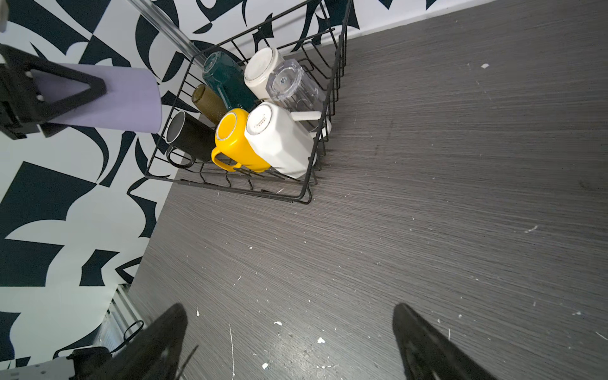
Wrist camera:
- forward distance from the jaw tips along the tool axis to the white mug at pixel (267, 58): 0.374 m
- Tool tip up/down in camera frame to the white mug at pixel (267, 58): up
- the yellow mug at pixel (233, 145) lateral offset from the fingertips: 0.100 m to the left
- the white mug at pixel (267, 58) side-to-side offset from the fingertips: 0.049 m to the left
